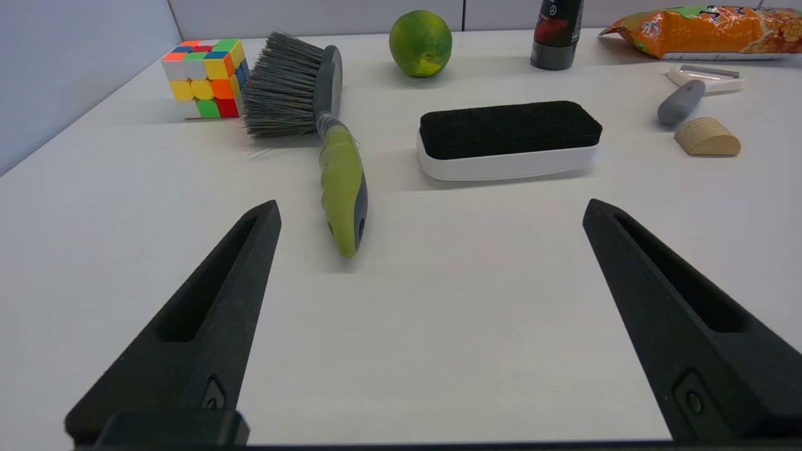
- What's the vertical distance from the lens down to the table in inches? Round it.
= 7
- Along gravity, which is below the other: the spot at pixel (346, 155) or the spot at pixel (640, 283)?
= spot at pixel (346, 155)
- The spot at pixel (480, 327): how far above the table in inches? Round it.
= 0
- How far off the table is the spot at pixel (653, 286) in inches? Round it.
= 4
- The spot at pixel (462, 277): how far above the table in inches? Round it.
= 0
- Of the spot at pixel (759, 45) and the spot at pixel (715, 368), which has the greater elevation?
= spot at pixel (715, 368)
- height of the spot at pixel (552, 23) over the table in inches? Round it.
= 2
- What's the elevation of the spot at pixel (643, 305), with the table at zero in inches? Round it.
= 4
